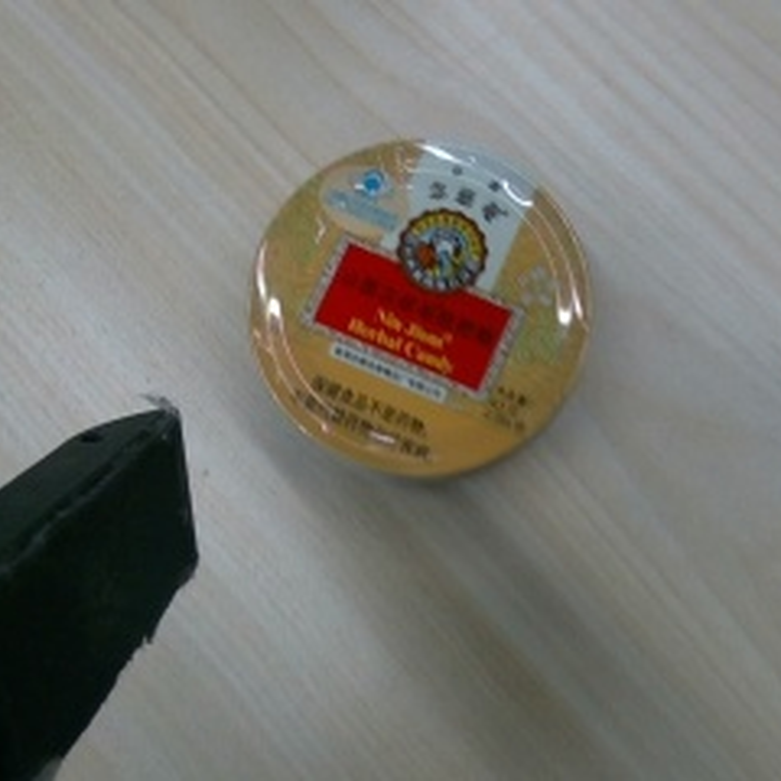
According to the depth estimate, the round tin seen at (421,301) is 0.141m from the camera.
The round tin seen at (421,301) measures 0.067m across.
